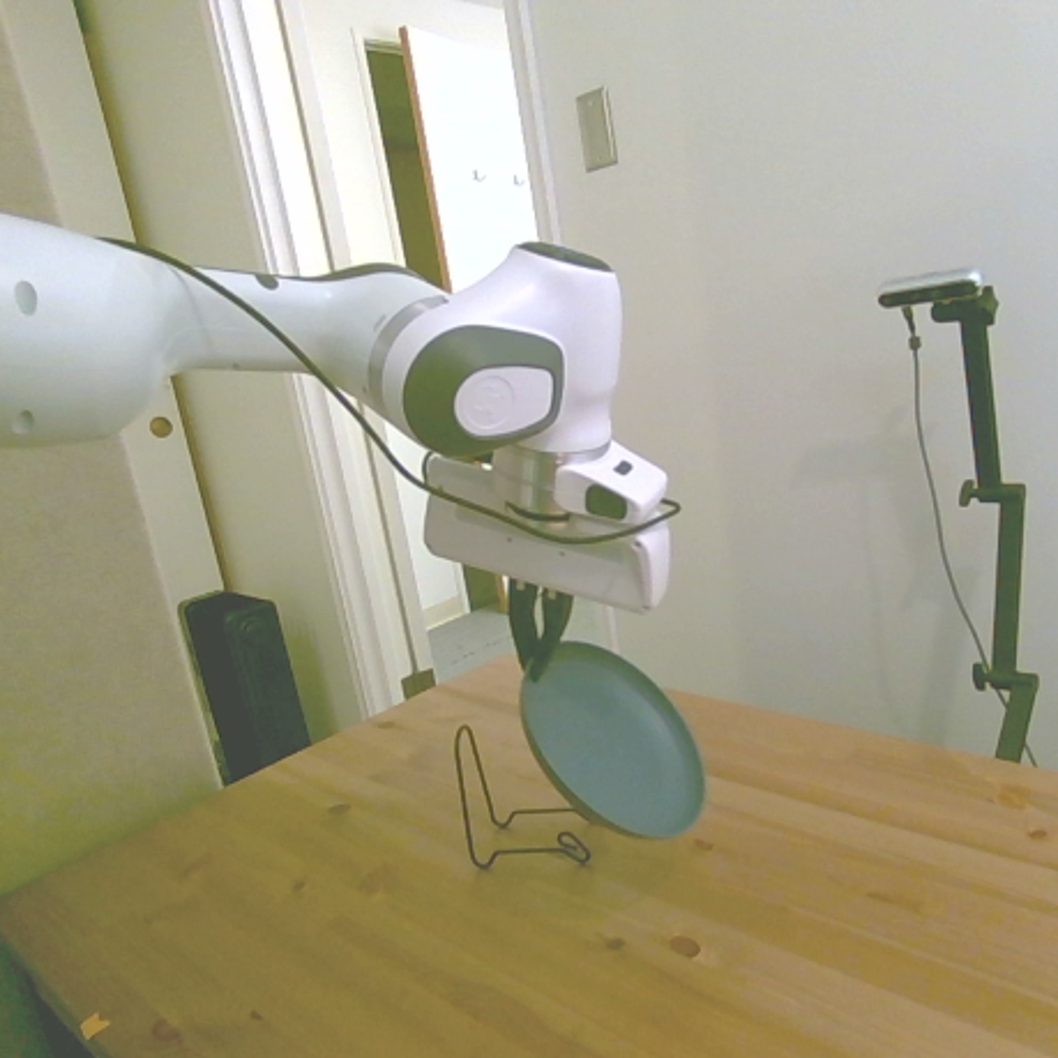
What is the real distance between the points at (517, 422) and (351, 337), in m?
0.125
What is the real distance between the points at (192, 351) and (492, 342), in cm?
17.7
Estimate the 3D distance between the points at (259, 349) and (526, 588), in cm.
26.5
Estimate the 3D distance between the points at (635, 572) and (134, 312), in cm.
36.5
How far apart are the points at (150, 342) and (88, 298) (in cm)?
3.8
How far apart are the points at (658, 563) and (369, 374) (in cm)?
24.0
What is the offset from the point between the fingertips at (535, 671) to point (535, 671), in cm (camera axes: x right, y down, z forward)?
0.2, -0.2, -1.4
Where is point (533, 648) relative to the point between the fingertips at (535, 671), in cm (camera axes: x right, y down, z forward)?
0.0, -2.1, -1.5
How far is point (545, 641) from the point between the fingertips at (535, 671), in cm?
4.4
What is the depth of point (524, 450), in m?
0.635
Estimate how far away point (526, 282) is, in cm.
57.6
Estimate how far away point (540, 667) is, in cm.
75.5
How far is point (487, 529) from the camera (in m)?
0.706
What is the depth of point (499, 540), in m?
0.706
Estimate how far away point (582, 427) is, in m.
0.634
